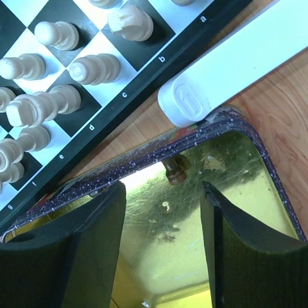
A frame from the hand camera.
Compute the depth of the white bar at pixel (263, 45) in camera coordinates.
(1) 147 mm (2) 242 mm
(1) 147 mm
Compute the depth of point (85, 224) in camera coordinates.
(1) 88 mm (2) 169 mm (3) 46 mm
(1) 88 mm
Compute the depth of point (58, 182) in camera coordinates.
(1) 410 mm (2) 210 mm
(2) 210 mm
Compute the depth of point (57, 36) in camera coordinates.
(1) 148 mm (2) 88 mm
(1) 148 mm
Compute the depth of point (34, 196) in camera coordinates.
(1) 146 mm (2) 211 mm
(2) 211 mm
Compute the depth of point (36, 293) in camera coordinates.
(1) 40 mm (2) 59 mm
(2) 59 mm
